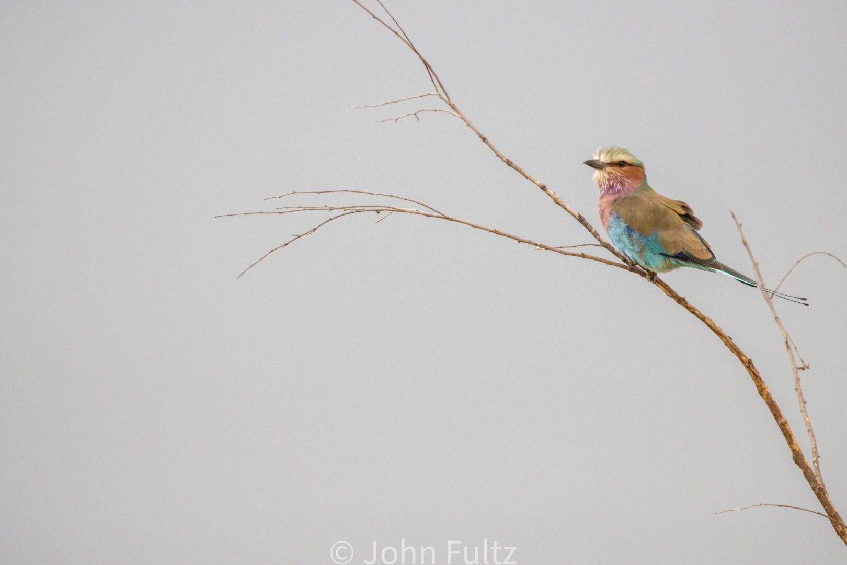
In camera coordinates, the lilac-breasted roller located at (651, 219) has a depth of 1.48 metres.
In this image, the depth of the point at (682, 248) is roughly 1.44 metres.
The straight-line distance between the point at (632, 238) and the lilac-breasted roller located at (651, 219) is 0.03 metres.
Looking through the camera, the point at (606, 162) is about 1.56 metres away.
